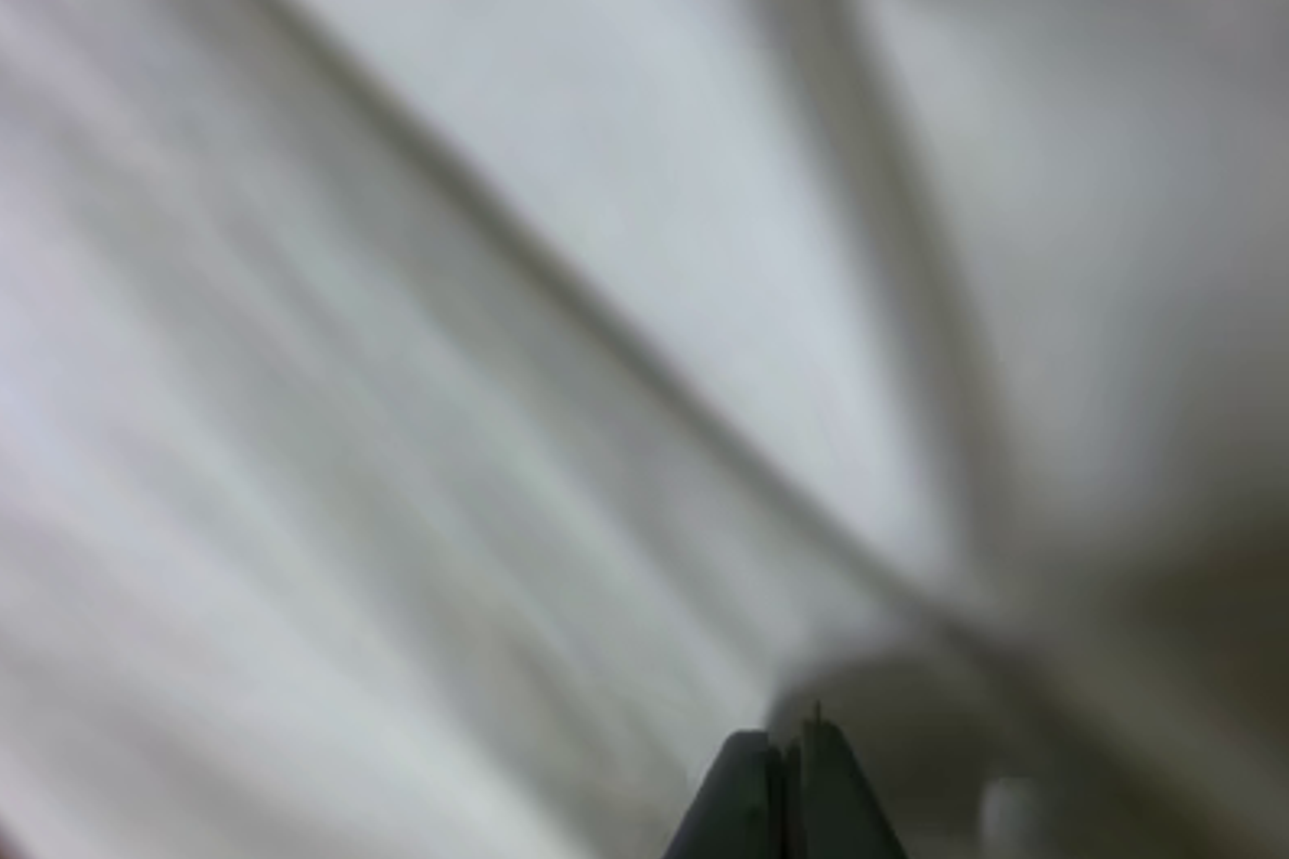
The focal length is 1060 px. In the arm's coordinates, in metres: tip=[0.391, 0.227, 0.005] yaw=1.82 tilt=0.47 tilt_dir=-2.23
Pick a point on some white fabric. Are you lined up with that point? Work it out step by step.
White fabric: pixel (512, 274)
Going straight down, the gripper lands at: (815, 760)
Gap right in the picture ≈ -0.034 m
Gap up in the picture ≈ 0.049 m
Picture right, in the arm's axes = (cos(yaw), sin(yaw)) = (cos(1.82), sin(1.82)) = (-0.247, 0.969)
Picture up, in the arm's axes = (-sin(yaw), cos(yaw)) = (-0.969, -0.247)
Move = gap right * picture right + gap up * picture up = -0.034 * (-0.247, 0.969) + 0.049 * (-0.969, -0.247) = (-0.039, -0.045) m
Goal = tip + move = (0.391, 0.227) + (-0.039, -0.045) = (0.352, 0.182) m
Distance to move = sqrt((-0.039)^2 + (-0.045)^2) = 0.060 m
Lined up (within 0.02 m)? 0.060 >= 0.02, so no
